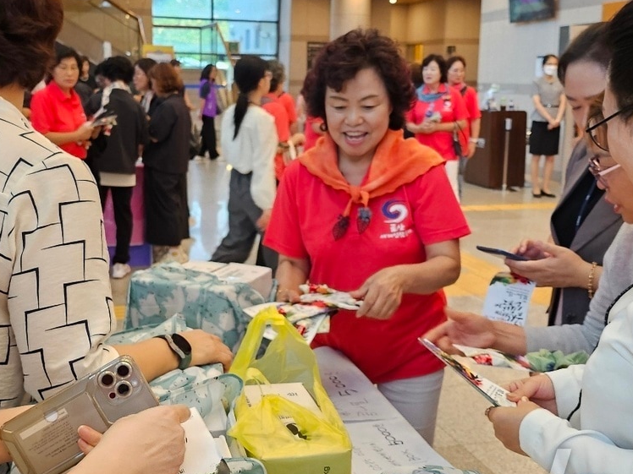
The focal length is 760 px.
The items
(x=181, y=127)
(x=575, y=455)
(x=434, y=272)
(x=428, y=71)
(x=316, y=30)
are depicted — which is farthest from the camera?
(x=316, y=30)

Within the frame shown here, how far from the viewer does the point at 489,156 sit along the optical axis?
11738 mm

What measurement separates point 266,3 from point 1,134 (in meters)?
23.0

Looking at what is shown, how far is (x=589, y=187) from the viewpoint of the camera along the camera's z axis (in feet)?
7.85

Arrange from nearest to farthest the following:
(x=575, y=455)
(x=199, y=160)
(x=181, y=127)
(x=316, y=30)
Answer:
(x=575, y=455) < (x=181, y=127) < (x=199, y=160) < (x=316, y=30)

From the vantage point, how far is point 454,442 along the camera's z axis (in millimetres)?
3496

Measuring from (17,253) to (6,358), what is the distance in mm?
218

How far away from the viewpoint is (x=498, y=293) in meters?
2.36

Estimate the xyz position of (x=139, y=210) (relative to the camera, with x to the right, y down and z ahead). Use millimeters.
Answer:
(-1567, -232, 6628)

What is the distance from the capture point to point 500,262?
671 centimetres

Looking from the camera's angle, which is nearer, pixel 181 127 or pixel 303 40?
pixel 181 127

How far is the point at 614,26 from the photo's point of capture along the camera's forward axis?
1262 millimetres

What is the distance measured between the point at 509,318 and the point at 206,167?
39.2 feet

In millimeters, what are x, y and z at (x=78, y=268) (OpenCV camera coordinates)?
(-426, 56, 1338)

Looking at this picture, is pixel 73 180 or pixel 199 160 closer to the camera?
pixel 73 180

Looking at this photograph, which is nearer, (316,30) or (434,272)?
(434,272)

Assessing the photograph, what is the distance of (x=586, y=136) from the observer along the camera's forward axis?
1841 millimetres

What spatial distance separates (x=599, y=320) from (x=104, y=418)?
1371 mm

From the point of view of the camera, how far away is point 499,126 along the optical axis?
459 inches

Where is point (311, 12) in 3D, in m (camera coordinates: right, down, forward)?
(-0.14, -6.47, 21.77)

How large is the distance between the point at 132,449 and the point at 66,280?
403mm

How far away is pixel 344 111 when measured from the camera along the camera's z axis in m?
2.35

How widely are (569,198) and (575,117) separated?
0.28 meters
